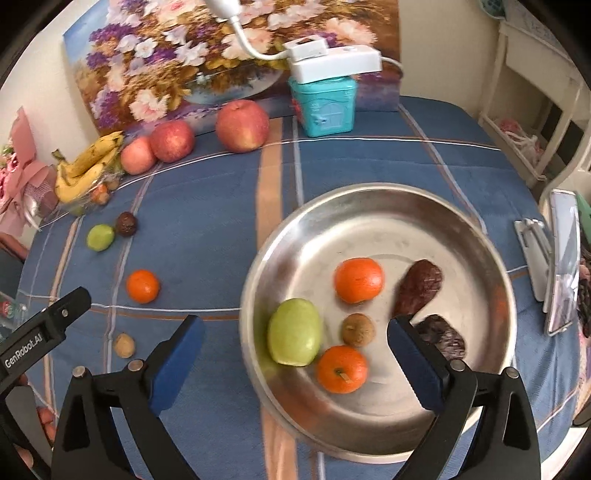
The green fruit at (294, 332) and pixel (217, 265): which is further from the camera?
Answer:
That's pixel (217, 265).
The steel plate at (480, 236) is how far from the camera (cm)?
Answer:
Approximately 15.7 centimetres.
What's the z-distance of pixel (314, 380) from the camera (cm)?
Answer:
Maybe 15.4 centimetres.
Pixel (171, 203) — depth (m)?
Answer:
0.262 metres or so.
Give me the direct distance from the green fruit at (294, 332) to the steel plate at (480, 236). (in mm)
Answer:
approx 185 millimetres
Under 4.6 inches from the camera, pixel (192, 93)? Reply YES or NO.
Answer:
NO
